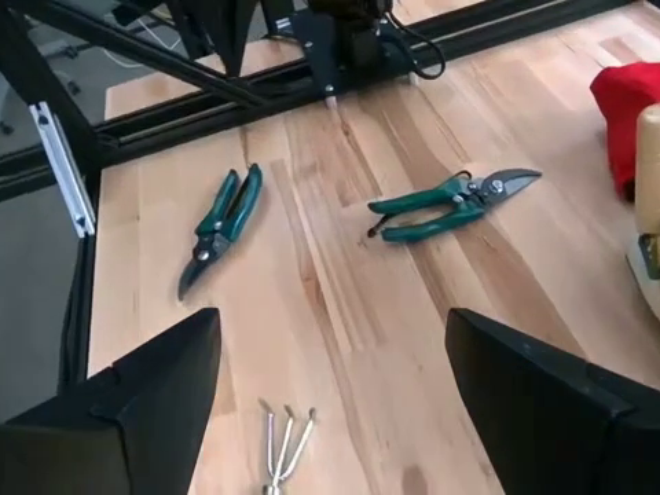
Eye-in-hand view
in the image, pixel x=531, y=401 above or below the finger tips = below
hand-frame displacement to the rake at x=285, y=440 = left: 2.2 cm; down: 20.0 cm; forward: 16.9 cm
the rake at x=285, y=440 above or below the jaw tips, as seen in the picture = below
